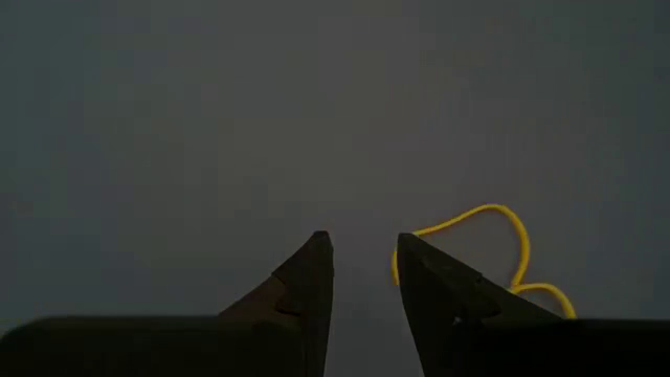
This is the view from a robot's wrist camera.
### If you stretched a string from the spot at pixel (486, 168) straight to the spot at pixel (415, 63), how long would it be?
Measured in 3D, the distance from the spot at pixel (486, 168) to the spot at pixel (415, 63) is 6.7 centimeters.

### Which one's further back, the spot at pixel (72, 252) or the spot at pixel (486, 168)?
Of the two, the spot at pixel (72, 252) and the spot at pixel (486, 168), the farther is the spot at pixel (486, 168).

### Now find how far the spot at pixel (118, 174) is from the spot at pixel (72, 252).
The distance from the spot at pixel (72, 252) to the spot at pixel (118, 174) is 3.3 centimeters.

